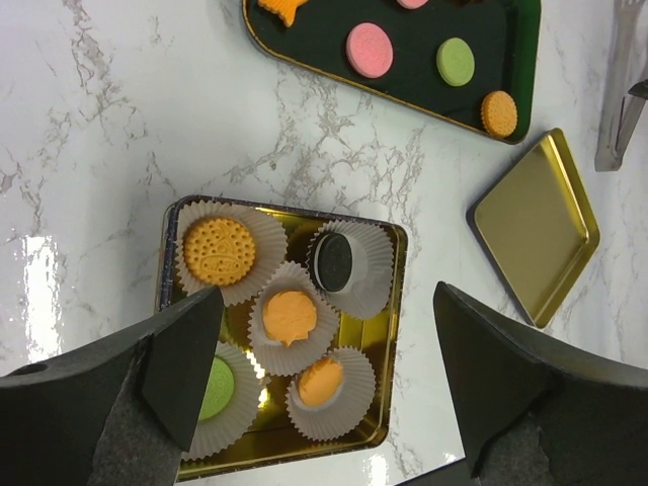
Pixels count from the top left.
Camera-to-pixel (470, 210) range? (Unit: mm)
407 millimeters.

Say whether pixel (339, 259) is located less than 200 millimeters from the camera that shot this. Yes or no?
No.

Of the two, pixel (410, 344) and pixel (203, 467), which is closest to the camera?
Pixel (203, 467).

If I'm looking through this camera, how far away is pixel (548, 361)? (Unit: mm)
76 millimeters.

